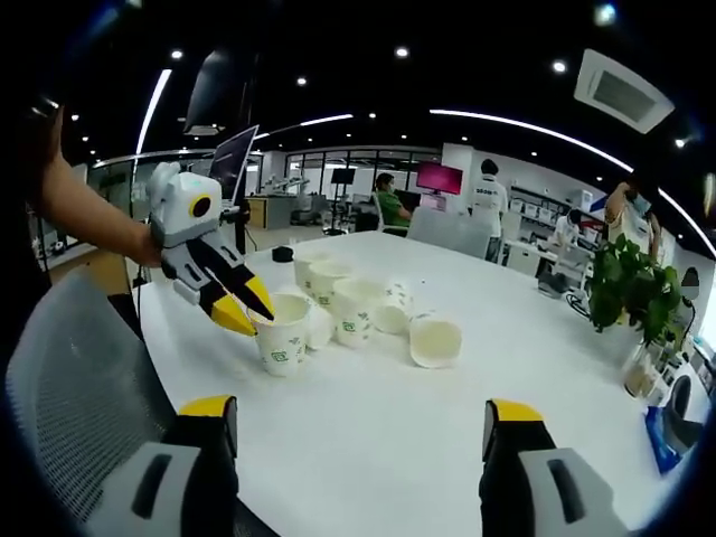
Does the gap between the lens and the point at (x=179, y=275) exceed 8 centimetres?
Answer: Yes.
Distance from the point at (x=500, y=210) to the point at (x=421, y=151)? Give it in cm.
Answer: 334.6 centimetres.
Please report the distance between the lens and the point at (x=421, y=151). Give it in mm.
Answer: 4378 millimetres.
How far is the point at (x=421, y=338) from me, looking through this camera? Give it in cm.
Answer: 30.4 centimetres.
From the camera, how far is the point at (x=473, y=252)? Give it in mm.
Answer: 1132 millimetres.
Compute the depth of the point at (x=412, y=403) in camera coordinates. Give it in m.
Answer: 0.238 metres.
